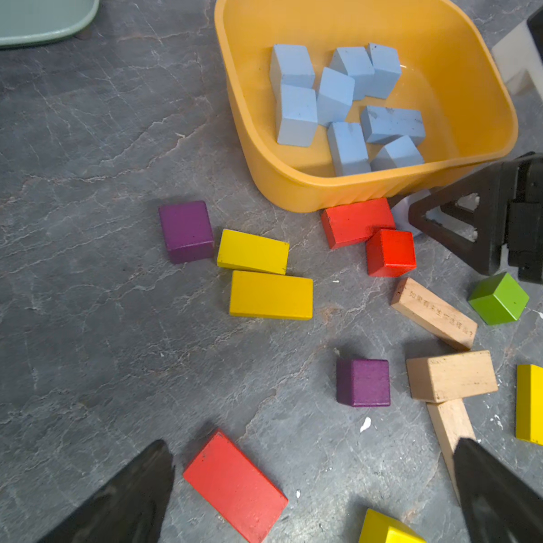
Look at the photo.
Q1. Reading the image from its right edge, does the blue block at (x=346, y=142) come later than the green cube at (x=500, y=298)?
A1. Yes.

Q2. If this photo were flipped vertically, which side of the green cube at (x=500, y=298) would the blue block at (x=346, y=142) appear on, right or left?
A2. Left.

